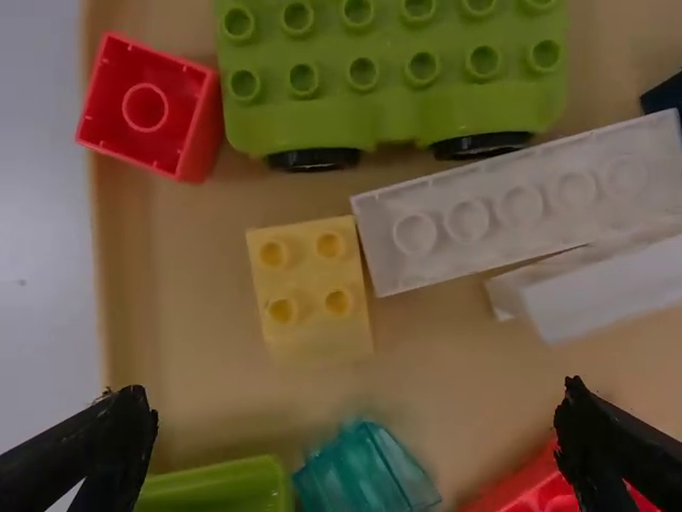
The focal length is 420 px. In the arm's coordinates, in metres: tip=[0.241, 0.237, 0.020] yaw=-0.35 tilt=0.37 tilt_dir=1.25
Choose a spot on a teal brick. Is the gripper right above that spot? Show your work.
Teal brick: pixel (369, 469)
Going straight down, the gripper lands at: (353, 362)
Gap right in the image ≈ 0.004 m
Gap up in the image ≈ -0.040 m
Image right, in the arm's axes = (cos(yaw), sin(yaw)) = (cos(-0.35), sin(-0.35)) = (0.939, -0.343)
Image up, in the arm's axes = (-sin(yaw), cos(yaw)) = (0.343, 0.939)
Move = gap right × image right + gap up × image up = 0.004 × (0.939, -0.343) + (-0.040) × (0.343, 0.939) = (-0.010, -0.039) m
Target = tip + move = (0.241, 0.237) + (-0.010, -0.039) = (0.231, 0.198) m
Distance to move = √((-0.010)² + (-0.039)²) = 0.040 m
Lined up (within 0.02 m)? 0.040 ≥ 0.02, so no
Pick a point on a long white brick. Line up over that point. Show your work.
Long white brick: pixel (510, 202)
Going straight down, the gripper lands at: (353, 362)
Gap right in the image ≈ 0.048 m
Gap up in the image ≈ 0.049 m
Image right, in the arm's axes = (cos(yaw), sin(yaw)) = (cos(-0.35), sin(-0.35)) = (0.939, -0.343)
Image up, in the arm's axes = (-sin(yaw), cos(yaw)) = (0.343, 0.939)
Move = gap right × image right + gap up × image up = 0.048 × (0.939, -0.343) + 0.049 × (0.343, 0.939) = (0.062, 0.030) m
Target = tip + move = (0.241, 0.237) + (0.062, 0.030) = (0.303, 0.267) m
Distance to move = √(0.062² + 0.030²) = 0.069 m
Lined up to begin with (within 0.02 m)? 0.069 ≥ 0.02, so no
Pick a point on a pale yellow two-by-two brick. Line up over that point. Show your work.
Pale yellow two-by-two brick: pixel (311, 287)
Going straight down, the gripper lands at: (353, 362)
Gap right in the image ≈ -0.012 m
Gap up in the image ≈ 0.024 m
Image right, in the arm's axes = (cos(yaw), sin(yaw)) = (cos(-0.35), sin(-0.35)) = (0.939, -0.343)
Image up, in the arm's axes = (-sin(yaw), cos(yaw)) = (0.343, 0.939)
Move = gap right × image right + gap up × image up = -0.012 × (0.939, -0.343) + 0.024 × (0.343, 0.939) = (-0.003, 0.027) m
Target = tip + move = (0.241, 0.237) + (-0.003, 0.027) = (0.238, 0.264) m
Distance to move = √((-0.003)² + 0.027²) = 0.027 m
Lined up to begin with (within 0.02 m)? 0.027 ≥ 0.02, so no
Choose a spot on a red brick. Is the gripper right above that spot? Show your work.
Red brick: pixel (149, 108)
Going straight down, the gripper lands at: (353, 362)
Gap right in the image ≈ -0.060 m
Gap up in the image ≈ 0.078 m
Image right, in the arm's axes = (cos(yaw), sin(yaw)) = (cos(-0.35), sin(-0.35)) = (0.939, -0.343)
Image up, in the arm's axes = (-sin(yaw), cos(yaw)) = (0.343, 0.939)
Move = gap right × image right + gap up × image up = -0.060 × (0.939, -0.343) + 0.078 × (0.343, 0.939) = (-0.030, 0.094) m
Target = tip + move = (0.241, 0.237) + (-0.030, 0.094) = (0.211, 0.331) m
Distance to move = √((-0.030)² + 0.094²) = 0.099 m
Lined up (within 0.02 m)? 0.099 ≥ 0.02, so no
